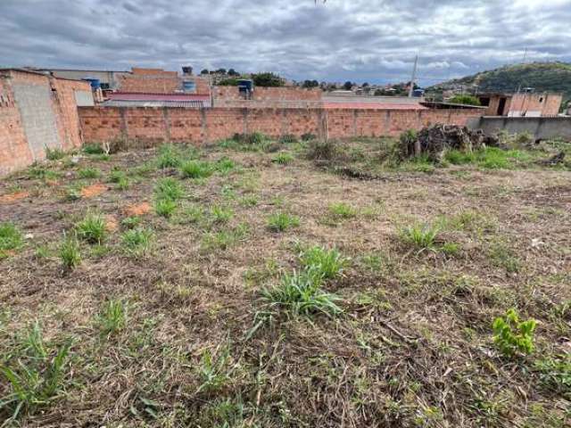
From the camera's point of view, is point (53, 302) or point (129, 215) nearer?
point (53, 302)

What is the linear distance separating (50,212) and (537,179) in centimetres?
873

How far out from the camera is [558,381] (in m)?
1.67

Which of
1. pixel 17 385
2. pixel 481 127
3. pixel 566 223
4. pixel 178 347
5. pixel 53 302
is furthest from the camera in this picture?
pixel 481 127

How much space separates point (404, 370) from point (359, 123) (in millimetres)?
12031

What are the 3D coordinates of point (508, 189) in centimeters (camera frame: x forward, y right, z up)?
(539, 403, 44)

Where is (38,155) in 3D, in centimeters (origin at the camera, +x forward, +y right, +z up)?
(714, -591, 140)

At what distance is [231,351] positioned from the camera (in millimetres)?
1892

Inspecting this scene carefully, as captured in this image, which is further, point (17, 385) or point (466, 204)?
point (466, 204)

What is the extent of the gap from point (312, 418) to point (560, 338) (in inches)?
70.3

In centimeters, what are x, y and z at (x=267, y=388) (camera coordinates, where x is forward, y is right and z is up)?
(166, -10, -97)

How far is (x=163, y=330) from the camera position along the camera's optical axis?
2.07 m

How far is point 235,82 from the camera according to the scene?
27047 millimetres

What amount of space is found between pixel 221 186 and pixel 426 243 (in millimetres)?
3762

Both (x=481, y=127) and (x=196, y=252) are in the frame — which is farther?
(x=481, y=127)

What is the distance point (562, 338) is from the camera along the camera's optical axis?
1998 mm

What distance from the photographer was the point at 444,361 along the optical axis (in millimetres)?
1812

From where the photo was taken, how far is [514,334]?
1.90m

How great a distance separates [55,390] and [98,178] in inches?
222

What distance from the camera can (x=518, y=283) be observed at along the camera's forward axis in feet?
8.38

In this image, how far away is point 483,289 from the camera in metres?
2.44

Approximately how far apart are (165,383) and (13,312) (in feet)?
4.80

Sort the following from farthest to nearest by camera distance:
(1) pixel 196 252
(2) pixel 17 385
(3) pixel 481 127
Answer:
(3) pixel 481 127
(1) pixel 196 252
(2) pixel 17 385
